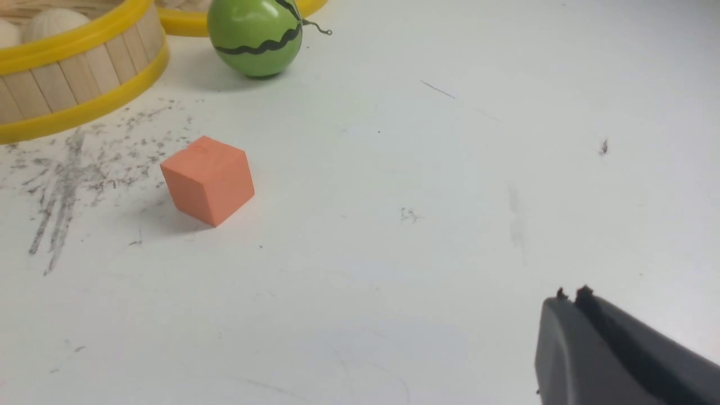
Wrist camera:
How far off is the spot at pixel (37, 190) from whoever took this picture?
[1] 73 cm
[2] 16 cm
[3] 34 cm
=> 3
60 cm: is the spot at pixel (342, 228) farther than that from the camera?
[1] Yes
[2] No
=> 2
Which one is more distant from the lens: the spot at pixel (552, 188) or the spot at pixel (377, 377)?
[1] the spot at pixel (377, 377)
[2] the spot at pixel (552, 188)
=> 2
How far does the spot at pixel (80, 377) lie from the point of view of this shot?
[1] 36 cm
[2] 54 cm
[3] 24 cm
[4] 16 cm
=> 3
